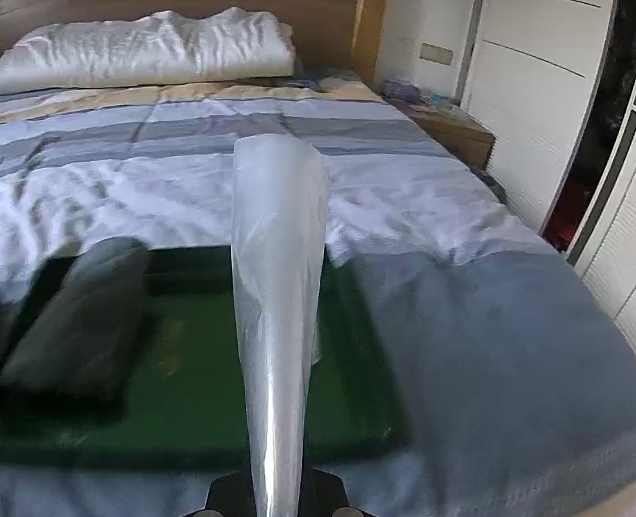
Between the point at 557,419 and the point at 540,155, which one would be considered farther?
the point at 540,155

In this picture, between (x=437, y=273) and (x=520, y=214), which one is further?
(x=520, y=214)

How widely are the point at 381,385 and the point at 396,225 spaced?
11.01 inches

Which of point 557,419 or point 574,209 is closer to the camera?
point 557,419

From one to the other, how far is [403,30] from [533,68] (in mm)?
553

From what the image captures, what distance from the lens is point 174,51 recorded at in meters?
0.99

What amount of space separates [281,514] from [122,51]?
1.24m

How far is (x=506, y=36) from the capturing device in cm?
124.4

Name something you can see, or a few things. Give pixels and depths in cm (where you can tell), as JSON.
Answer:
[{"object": "striped bed", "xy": [492, 312], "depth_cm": 39.6}, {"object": "folded dark grey cloth", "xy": [86, 331], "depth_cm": 27.8}, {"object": "clear plastic bag", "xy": [276, 286]}, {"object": "green tray", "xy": [202, 428], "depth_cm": 24.8}]

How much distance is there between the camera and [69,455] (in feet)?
0.61

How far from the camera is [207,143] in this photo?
2.433 feet

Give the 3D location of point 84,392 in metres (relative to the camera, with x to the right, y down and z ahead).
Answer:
(-0.171, 0.093, 0.247)

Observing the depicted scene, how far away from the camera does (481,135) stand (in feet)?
4.57

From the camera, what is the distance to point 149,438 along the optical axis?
0.765 ft

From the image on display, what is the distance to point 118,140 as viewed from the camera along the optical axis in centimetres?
74.3

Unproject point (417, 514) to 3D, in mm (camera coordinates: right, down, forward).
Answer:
(69, 159, 215)

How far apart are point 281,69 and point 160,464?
1.06 metres

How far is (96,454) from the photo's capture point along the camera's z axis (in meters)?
0.19
